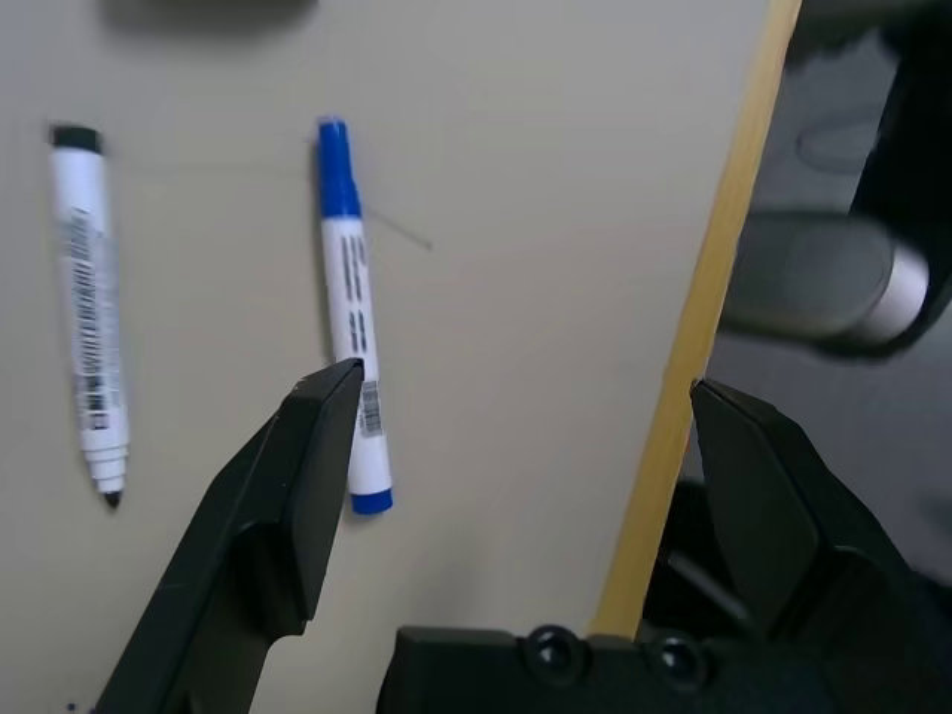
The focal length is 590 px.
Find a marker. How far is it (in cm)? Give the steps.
Pixel: (87, 252)
Endpoints: (74, 125), (111, 507)
Size in the image = sqrt((111 - 74)**2 + (507 - 125)**2) = 384 px
True size ~ 12.1 cm
Distance from the camera = focal length * true size / size in the image = 590 * 12.1 / 384 = 18.6 cm
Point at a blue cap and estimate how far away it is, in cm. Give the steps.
Pixel: (338, 189)
Endpoints: (332, 117), (342, 216)
Size in the image = sqrt((342 - 332)**2 + (216 - 117)**2) = 100 px
True size ~ 3.3 cm
Distance from the camera = focal length * true size / size in the image = 590 * 3.3 / 100 = 19.5 cm
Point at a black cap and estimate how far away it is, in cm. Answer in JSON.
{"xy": [64, 134], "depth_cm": 17.5}
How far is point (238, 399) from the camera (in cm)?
20.3
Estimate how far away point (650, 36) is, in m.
0.22
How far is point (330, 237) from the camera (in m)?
0.19
